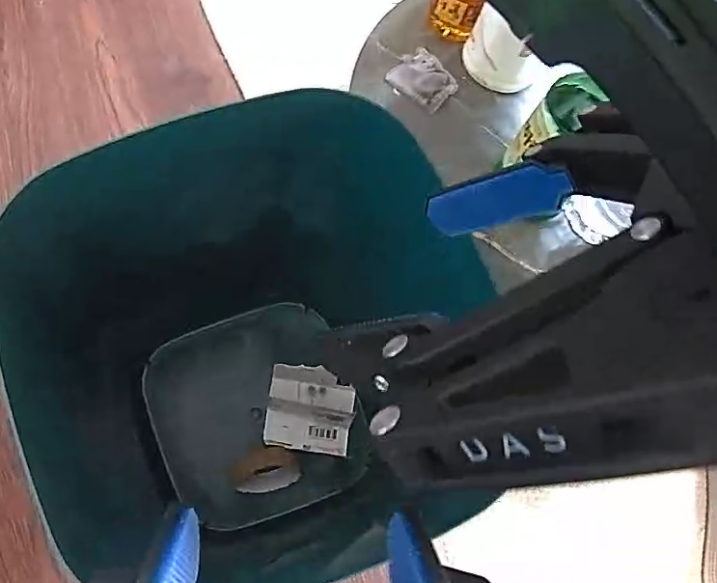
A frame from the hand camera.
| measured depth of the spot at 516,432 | 97 mm |
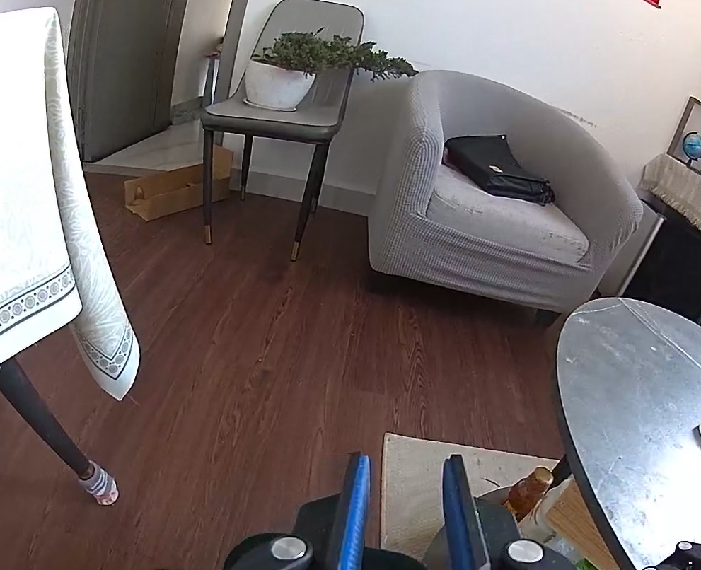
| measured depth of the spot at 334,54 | 1216 mm |
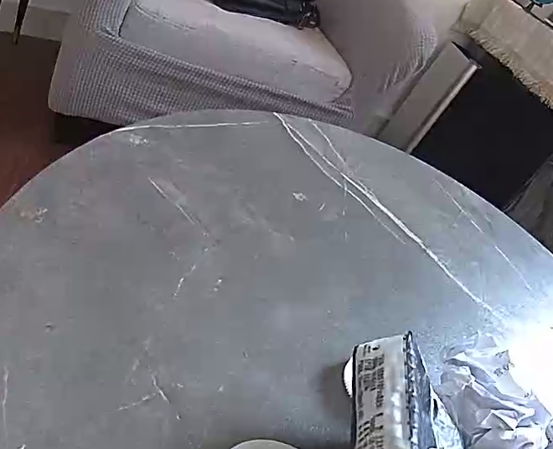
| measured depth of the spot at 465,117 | 1486 mm |
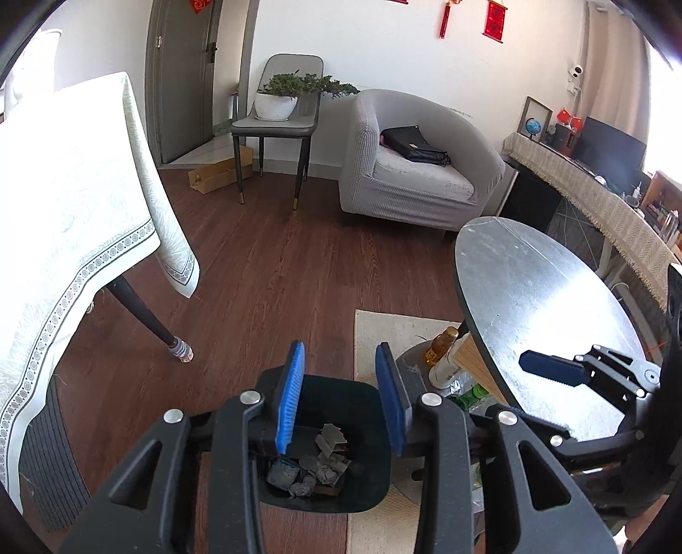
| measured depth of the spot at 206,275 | 893 mm |
